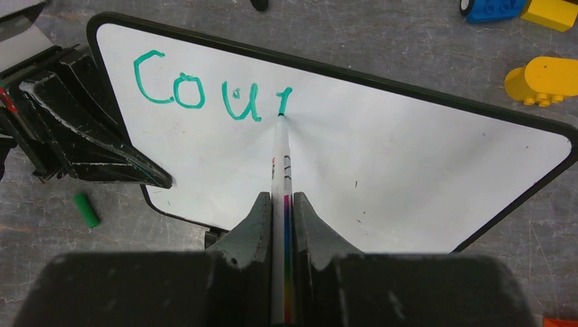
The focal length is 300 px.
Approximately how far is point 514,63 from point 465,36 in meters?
0.063

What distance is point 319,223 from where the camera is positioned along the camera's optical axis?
0.101 meters

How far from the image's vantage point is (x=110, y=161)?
246 millimetres

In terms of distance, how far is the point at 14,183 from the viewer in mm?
356

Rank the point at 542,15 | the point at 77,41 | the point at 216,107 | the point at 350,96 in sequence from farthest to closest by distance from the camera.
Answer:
the point at 77,41 → the point at 542,15 → the point at 216,107 → the point at 350,96

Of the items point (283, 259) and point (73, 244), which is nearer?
point (283, 259)

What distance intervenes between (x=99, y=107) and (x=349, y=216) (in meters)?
0.221

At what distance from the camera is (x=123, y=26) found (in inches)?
6.62

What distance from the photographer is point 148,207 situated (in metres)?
0.346

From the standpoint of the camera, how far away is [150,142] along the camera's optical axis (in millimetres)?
242

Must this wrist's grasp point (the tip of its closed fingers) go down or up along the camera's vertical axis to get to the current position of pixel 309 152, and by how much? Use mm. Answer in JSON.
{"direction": "up", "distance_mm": 26}

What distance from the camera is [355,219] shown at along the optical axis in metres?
0.248

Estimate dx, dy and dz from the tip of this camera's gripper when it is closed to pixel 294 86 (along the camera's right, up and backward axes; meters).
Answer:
(0.005, 0.063, -0.024)

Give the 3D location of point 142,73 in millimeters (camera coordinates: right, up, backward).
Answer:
(-94, 60, -191)

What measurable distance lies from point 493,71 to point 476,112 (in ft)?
0.774

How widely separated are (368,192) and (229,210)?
5.48 inches

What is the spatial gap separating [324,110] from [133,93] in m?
0.134

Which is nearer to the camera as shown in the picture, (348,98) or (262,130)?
(348,98)

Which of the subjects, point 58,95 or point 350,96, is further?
point 58,95

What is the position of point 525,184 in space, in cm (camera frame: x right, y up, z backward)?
(14.6, -1.2, -17.9)

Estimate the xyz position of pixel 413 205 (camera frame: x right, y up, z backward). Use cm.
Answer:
(9.4, -3.0, -21.9)

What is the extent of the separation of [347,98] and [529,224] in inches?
11.67

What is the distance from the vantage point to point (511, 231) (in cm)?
32.2

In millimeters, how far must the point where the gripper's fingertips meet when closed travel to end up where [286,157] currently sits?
22

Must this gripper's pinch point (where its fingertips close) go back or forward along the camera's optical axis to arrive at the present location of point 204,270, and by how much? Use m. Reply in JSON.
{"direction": "back", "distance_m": 0.113}

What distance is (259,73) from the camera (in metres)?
0.172

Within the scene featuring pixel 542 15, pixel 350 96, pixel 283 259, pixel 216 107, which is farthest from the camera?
pixel 542 15
